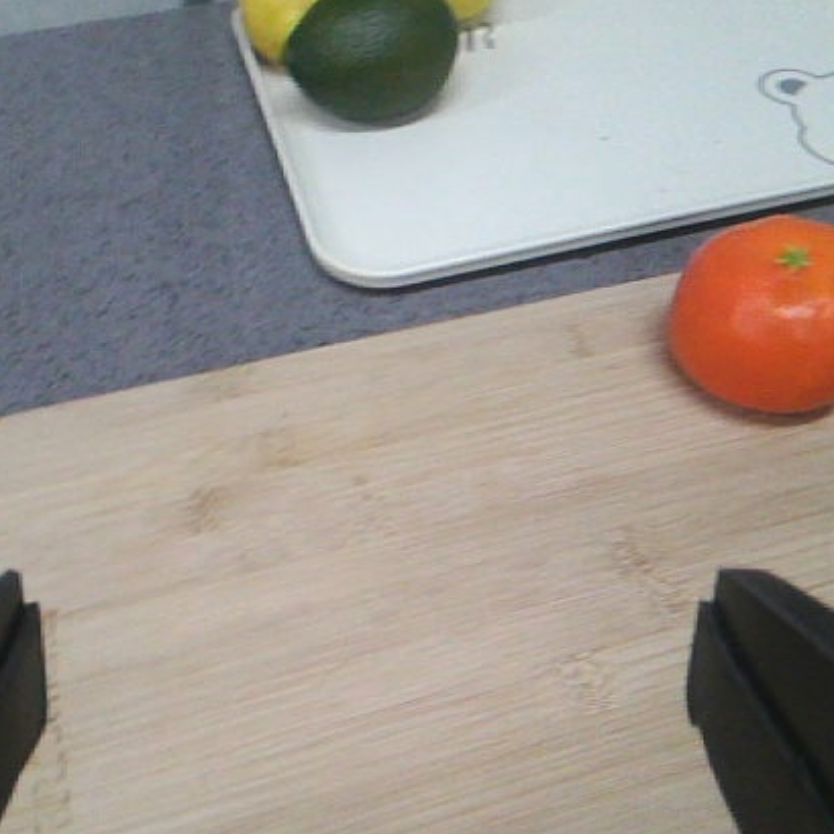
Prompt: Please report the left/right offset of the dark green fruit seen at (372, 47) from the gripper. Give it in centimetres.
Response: right 0.8 cm

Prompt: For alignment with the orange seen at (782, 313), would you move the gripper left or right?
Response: right

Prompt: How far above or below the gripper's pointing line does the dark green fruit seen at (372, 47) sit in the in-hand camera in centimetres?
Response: up 6.5 cm

